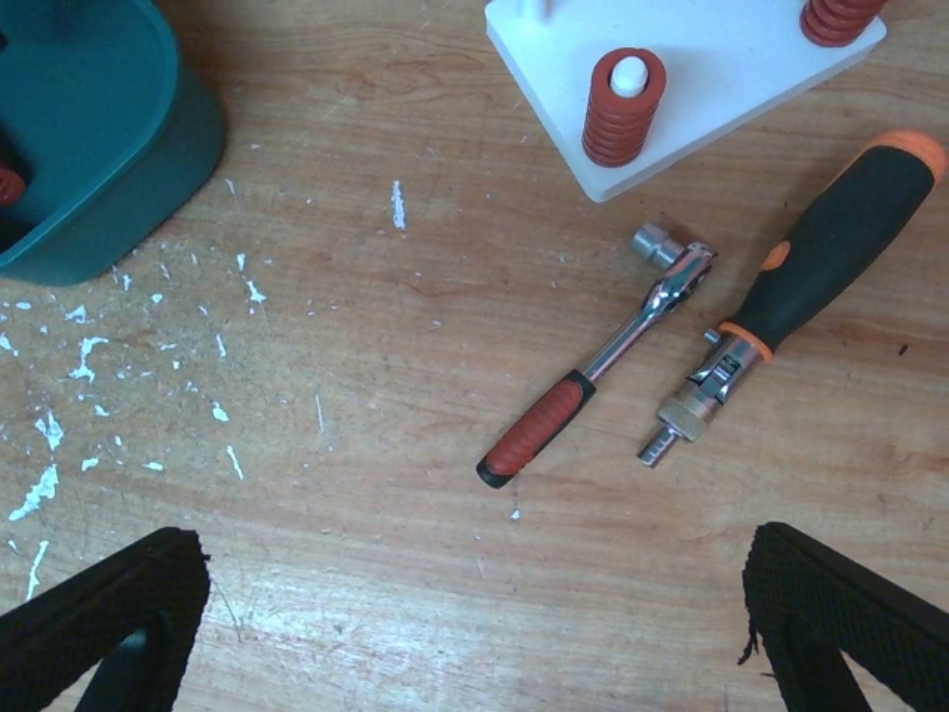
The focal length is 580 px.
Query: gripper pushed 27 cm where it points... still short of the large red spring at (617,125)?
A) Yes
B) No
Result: B
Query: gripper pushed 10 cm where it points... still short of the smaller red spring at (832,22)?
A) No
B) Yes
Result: B
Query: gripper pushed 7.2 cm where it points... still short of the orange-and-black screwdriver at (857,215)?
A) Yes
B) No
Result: A
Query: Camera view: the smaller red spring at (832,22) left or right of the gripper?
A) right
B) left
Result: A
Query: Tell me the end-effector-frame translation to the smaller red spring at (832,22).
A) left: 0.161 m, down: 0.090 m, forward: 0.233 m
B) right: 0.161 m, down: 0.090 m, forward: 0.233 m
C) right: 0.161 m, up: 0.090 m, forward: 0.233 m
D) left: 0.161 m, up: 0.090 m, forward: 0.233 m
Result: C
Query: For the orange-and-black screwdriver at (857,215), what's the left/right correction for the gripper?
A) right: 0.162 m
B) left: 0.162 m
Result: A
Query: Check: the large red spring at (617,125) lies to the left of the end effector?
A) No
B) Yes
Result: A
